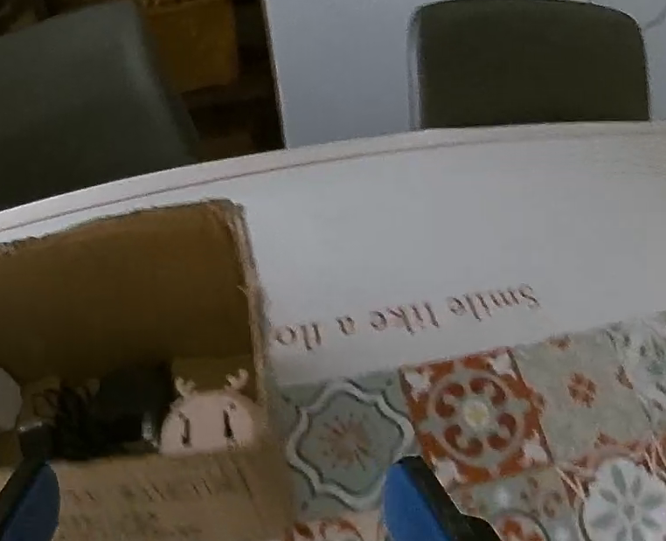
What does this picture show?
The picture shows an open cardboard box holding a few items on a table with a tile-patterned covering, with dark chairs behind it and blue gripper tips in the foreground.

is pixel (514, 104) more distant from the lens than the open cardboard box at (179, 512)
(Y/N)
Y

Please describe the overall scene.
An open cardboard box stands on a table whose covering has a white border with printed lettering and a colourful tile pattern. Inside the box are dark cable-like items and a pale object with a face and small antlers. Dark chairs stand beyond the table, and two blue gripper tips appear at the bottom of the view.

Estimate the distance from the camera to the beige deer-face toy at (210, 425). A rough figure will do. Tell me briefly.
299 mm.

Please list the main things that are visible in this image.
Cardboard box, antlered face-shaped item, dark cables, patterned table covering, table, chairs, blue gripper tips

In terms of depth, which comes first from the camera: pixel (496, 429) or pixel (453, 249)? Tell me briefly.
Pixel (496, 429) sits closer.

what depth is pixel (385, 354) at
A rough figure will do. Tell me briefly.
Roughly 395 mm.

